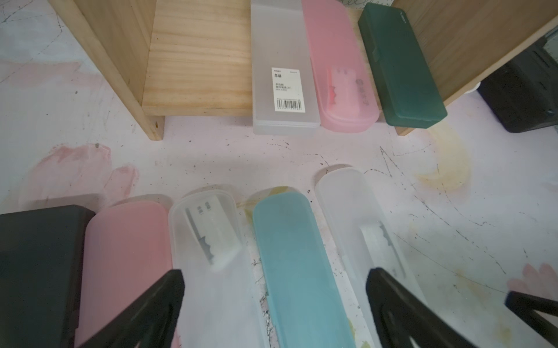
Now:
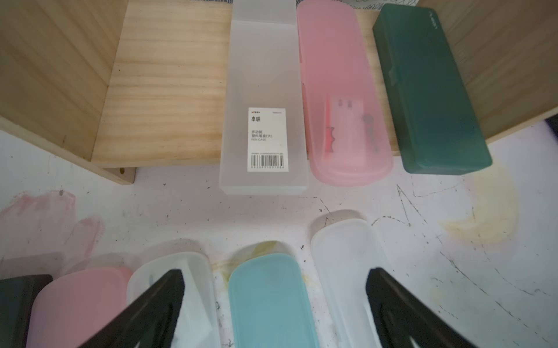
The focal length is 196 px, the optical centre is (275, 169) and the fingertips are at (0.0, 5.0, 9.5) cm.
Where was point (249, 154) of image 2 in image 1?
[275, 99]
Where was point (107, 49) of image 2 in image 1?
[148, 21]
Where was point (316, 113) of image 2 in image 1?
[320, 76]
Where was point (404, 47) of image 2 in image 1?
[383, 34]
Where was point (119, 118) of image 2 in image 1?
[162, 75]
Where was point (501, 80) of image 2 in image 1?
[451, 57]
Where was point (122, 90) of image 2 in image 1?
[162, 54]
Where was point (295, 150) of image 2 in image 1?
[309, 98]
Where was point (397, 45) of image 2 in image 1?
[377, 33]
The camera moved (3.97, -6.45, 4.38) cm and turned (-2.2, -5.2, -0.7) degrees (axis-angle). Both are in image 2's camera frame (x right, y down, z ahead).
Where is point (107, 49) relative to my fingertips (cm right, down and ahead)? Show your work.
Same point in image 1: (148, 21)
Lens distortion: small
Without the rotation = (148, 21) rotated by (2.2, 5.2, 0.7) degrees = (170, 16)
Shift in x = 170 − 107 = 63 px
Pixels from centre = 170 − 275 = -105 px
Depth = (focal length × move right − pixels from centre × move ahead) ÷ shift = (196 × 3.97 − (-105) × 4.38) ÷ 63 = (778.12 − (-459.9)) ÷ 63 = 1238.02 ÷ 63 = 19.7 cm
Right of the camera ≈ -17.0 cm
Down from the camera ≈ -11.3 cm
From the fingertips = (right, down, depth) − fingertips = (-17.0, -11.3, 19.7) − (0.0, 5.0, 9.5) = (-17.0, -16.3, 10.2) cm
Is that point where the fingertips would close? no
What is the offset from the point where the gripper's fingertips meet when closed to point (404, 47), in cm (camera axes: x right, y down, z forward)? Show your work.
Same point in image 1: (383, 34)
Lens distortion: small, but non-square pixels can throw off triangulation
Estimated depth ≈ 21.6 cm
Right of the camera ≈ 14.3 cm
Down from the camera ≈ -12.6 cm
From the fingertips = (right, down, depth) − fingertips = (14.3, -12.6, 21.6) − (0.0, 5.0, 9.5) = (14.3, -17.6, 12.1) cm
Is that point where the fingertips would close? no
